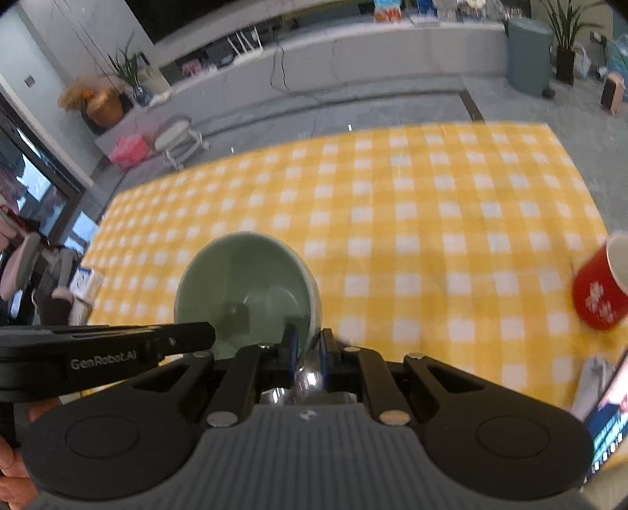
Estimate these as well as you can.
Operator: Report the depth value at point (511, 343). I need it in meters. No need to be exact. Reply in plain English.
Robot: About 0.3 m.
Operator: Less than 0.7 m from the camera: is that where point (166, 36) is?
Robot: no
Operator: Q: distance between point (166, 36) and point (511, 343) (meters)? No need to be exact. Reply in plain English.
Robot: About 2.1 m apart.
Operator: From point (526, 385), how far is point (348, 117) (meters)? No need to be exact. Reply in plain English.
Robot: About 1.3 m.
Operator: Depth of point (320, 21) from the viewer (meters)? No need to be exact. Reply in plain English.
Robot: I'd estimate 1.3 m.
